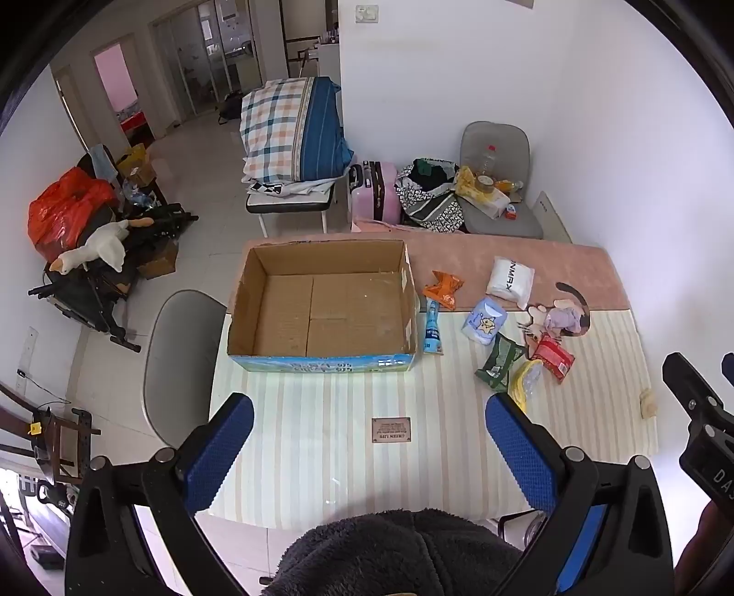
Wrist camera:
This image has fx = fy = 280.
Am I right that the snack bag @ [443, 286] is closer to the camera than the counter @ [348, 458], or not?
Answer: No
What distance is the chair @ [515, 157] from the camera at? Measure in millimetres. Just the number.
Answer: 1120
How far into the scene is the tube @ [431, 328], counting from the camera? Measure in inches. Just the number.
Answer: 23.0
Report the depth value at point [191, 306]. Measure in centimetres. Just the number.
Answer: 56.7
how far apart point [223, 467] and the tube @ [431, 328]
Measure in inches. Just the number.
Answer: 21.1
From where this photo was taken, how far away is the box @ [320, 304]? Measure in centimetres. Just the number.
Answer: 62.4
